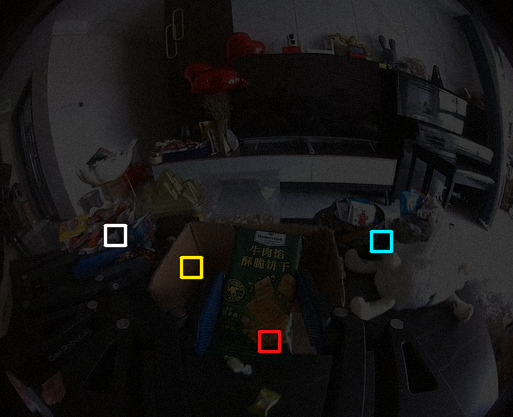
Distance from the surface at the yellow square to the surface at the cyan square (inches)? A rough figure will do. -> Taking depth into account, the surface at the cyan square and the surface at the yellow square are 18 in apart.
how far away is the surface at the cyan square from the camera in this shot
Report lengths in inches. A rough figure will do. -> The camera is separated from the surface at the cyan square by 17 in.
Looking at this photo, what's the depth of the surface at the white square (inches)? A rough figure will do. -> The camera sees the surface at the white square at a depth of 16 in.
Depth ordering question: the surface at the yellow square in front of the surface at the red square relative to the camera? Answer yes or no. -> no
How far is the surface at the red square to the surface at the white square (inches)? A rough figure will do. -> A string stretched from the surface at the red square to the surface at the white square would measure 19 in.
